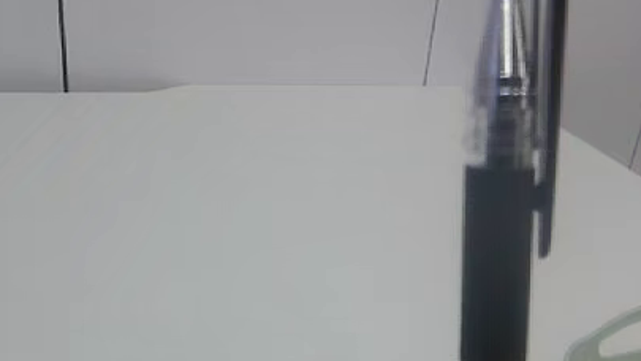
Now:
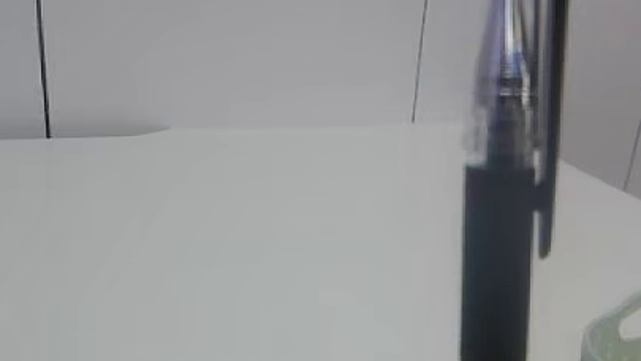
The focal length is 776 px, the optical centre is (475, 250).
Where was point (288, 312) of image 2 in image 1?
[294, 293]
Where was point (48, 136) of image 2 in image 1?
[64, 90]
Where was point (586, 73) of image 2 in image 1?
[600, 40]
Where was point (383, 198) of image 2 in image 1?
[391, 171]
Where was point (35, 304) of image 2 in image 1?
[56, 276]
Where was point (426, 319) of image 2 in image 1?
[424, 304]
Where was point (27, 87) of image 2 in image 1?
[46, 42]
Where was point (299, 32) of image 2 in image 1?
out of view
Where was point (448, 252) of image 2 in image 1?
[450, 233]
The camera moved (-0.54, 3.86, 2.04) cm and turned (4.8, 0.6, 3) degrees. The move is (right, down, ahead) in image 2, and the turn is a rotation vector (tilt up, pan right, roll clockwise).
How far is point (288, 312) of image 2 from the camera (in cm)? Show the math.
Match in image 1: (294, 293)
Lens distortion: small
Without the rotation = (294, 293) rotated by (-4.8, -0.6, -3) degrees = (288, 369)
Shift in y = 369 − 312 = 57 px
Pixels from centre = 369 − 250 = 119 px
Depth = (focal length × move down − pixels from centre × move ahead) ÷ shift = (776 × 3.86 − 119 × 2.04) ÷ 57 = (2995.36 − 242.76) ÷ 57 = 2752.6 ÷ 57 = 48.3 cm
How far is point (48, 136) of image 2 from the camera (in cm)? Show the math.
Match in image 1: (64, 90)
Lens distortion: small
Without the rotation = (64, 90) rotated by (-4.8, -0.6, -3) degrees = (53, 178)
Shift in y = 178 − 136 = 42 px
Pixels from centre = 178 − 250 = -72 px
Depth = (focal length × move down − pixels from centre × move ahead) ÷ shift = (776 × 3.86 − (-72) × 2.04) ÷ 42 = (2995.36 − (-146.88)) ÷ 42 = 3142.24 ÷ 42 = 74.8 cm
